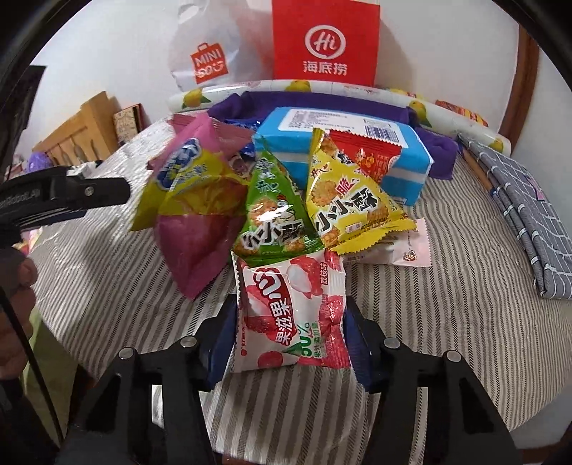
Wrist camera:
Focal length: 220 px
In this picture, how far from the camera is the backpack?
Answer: I can't see the backpack here.
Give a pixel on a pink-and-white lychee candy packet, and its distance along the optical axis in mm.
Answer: (290, 315), 108 mm
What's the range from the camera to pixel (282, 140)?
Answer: Roughly 169 mm from the viewpoint.
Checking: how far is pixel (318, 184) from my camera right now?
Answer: About 132 mm from the camera.
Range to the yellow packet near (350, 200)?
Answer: Looks like 128 mm.
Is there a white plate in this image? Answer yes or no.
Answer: no
